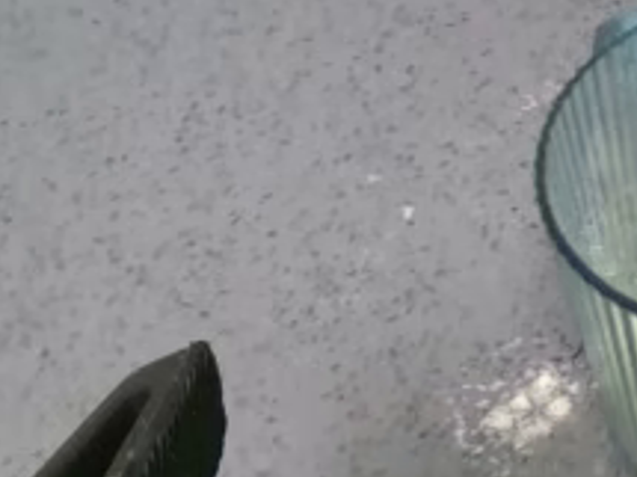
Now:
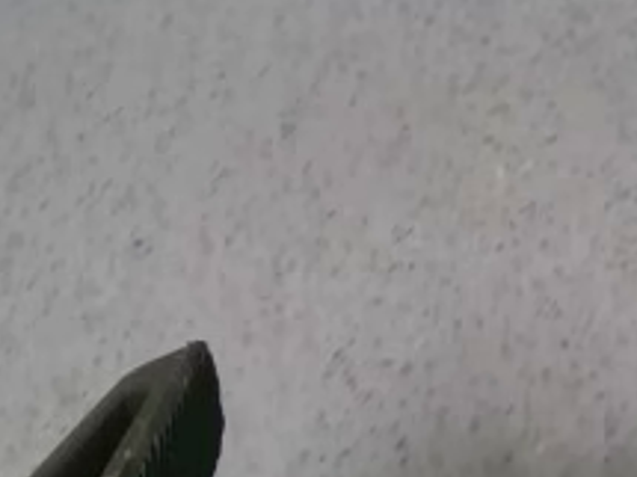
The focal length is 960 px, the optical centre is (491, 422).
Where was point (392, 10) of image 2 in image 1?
[100, 259]
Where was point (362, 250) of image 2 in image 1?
out of view
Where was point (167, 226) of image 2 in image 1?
out of view
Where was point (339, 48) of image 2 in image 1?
[25, 312]
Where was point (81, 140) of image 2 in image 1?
out of view
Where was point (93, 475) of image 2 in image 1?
on the gripper
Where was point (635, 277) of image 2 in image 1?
out of view
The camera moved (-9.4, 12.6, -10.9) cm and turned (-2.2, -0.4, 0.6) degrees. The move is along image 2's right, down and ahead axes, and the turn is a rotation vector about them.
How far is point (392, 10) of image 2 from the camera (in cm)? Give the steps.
In image 1: (100, 259)
Lens distortion: small
Corrected for the turn = (100, 259) rotated by (2.2, 0.4, -0.6) degrees = (103, 225)
Shift in x = 103 - 392 = -289 px
Pixels from centre = 103 - 491 = -388 px
Depth = (focal length × move right - pixels from centre × move ahead) / shift = (960 × (-9.4) - (-388) × (-10.9)) / (-289) = (-9024 - 4229.2) / (-289) = -13253.2 / (-289) = 45.9 cm
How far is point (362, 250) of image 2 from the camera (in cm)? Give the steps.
In image 1: out of view, so can't triangulate
Estimated depth ≈ 40.2 cm
